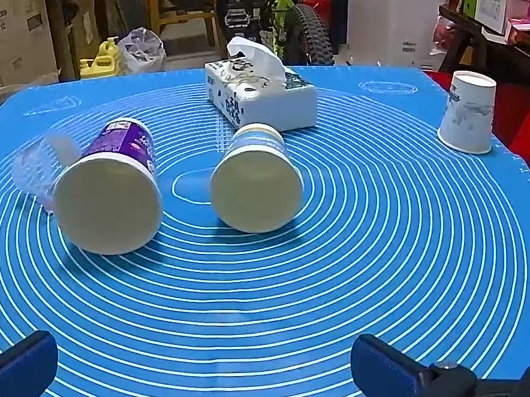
Question: Does the tissue box fit in 4 inches of space side to side?
(A) Yes
(B) No
Answer: (A) Yes

Question: closer one? the purple-labelled cup seen at (111, 192) / the white paper cup seen at (467, 120)
(A) the purple-labelled cup
(B) the white paper cup
Answer: (A) the purple-labelled cup

Question: Farther one, the tissue box or the blue-labelled cup seen at (258, 183)?
(A) the tissue box
(B) the blue-labelled cup
Answer: (A) the tissue box

